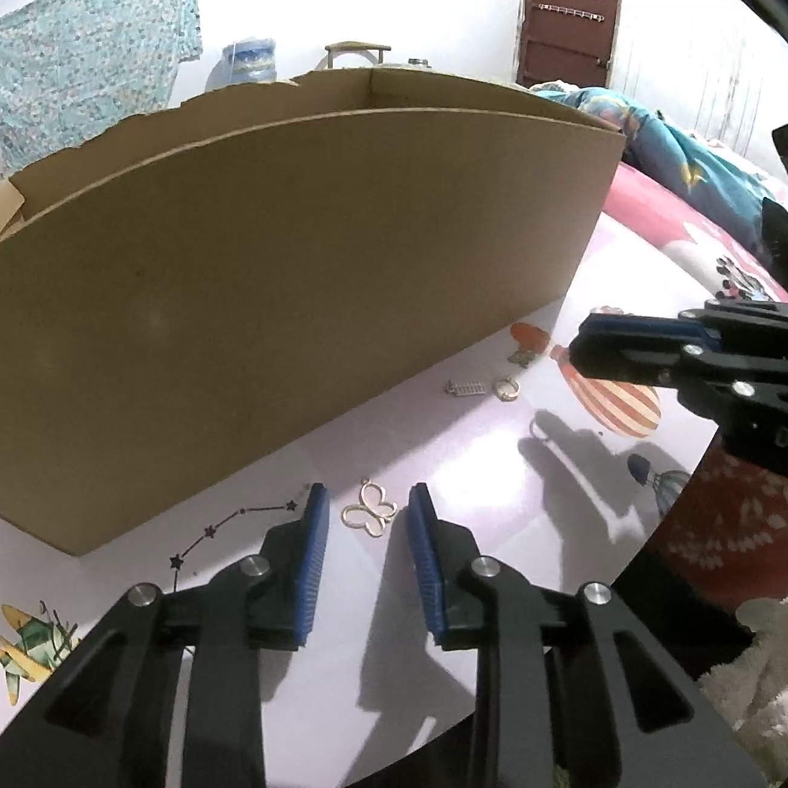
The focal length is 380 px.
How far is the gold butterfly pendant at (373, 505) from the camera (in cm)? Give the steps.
Real size: about 1.7 cm
Edge pixels: (358, 529), (384, 489)
Size in the image = sqrt((384 - 358)^2 + (529 - 489)^2) = 48 px
Depth = focal length * real size / size in the image = 380 * 1.7 / 48 = 13.5 cm
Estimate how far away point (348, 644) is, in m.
0.101
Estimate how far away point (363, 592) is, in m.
0.110
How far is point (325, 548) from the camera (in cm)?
11.8
